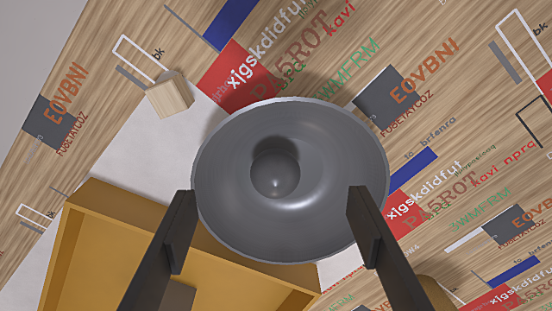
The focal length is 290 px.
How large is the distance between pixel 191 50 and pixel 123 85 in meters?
0.065

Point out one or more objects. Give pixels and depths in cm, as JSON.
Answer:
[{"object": "block", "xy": [170, 96], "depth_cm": 21.3}, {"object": "bowl", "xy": [319, 193], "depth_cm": 27.8}, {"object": "ball", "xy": [275, 173], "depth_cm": 22.1}]

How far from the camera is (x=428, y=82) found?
235mm

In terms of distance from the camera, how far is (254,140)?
251mm

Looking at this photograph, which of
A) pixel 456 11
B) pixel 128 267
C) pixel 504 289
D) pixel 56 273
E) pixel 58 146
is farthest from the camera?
pixel 504 289

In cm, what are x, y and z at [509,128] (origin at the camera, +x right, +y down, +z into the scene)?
(20.7, -2.4, 25.4)

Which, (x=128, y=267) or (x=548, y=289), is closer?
(x=128, y=267)

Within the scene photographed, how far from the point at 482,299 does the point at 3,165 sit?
21.59 inches

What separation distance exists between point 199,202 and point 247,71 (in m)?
0.115

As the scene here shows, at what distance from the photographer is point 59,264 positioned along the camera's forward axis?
284 mm

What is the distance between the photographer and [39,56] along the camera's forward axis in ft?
2.708

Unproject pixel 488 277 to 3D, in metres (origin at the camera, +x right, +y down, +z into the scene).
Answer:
(0.254, 0.146, 0.341)

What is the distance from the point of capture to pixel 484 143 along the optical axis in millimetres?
261

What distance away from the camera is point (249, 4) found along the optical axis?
0.681 feet

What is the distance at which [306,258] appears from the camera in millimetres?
267

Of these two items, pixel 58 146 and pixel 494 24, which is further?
pixel 58 146

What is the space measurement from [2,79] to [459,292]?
4.010 feet

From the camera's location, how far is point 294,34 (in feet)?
0.713
